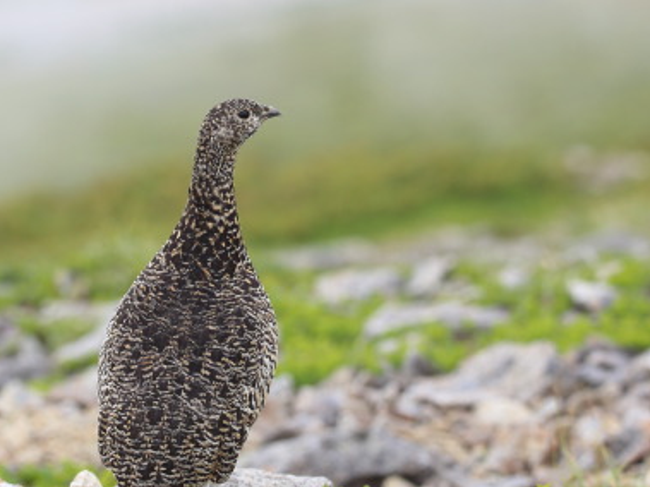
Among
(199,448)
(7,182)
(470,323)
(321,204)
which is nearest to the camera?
(199,448)

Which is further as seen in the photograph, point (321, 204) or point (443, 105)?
point (443, 105)

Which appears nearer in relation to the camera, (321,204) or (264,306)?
(264,306)

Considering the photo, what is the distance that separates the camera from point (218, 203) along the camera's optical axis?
27.8 feet

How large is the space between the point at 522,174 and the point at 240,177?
42.7ft

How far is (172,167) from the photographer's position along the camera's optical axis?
54328mm

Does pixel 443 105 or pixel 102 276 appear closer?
pixel 102 276

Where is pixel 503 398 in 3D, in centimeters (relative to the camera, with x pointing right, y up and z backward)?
(200, -174, -1374)

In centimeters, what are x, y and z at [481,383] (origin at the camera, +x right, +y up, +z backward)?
(184, -165, -1442)

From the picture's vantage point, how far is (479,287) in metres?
19.5

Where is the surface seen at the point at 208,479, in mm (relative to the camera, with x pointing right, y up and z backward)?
(-746, -1507, -7726)

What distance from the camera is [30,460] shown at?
43.1ft

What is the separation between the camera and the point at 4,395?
50.9ft

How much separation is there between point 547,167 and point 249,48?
32699 mm

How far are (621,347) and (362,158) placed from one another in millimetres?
40401

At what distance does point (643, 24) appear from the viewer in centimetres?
7790

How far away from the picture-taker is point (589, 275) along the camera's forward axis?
1855 centimetres

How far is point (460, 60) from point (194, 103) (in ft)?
54.5

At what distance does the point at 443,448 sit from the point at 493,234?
77.4 feet

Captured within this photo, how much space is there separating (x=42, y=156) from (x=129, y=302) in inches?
2075

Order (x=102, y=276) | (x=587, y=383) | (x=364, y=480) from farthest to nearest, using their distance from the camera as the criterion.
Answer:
(x=102, y=276)
(x=587, y=383)
(x=364, y=480)

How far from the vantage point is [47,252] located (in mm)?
37054

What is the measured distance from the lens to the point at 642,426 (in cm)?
1256
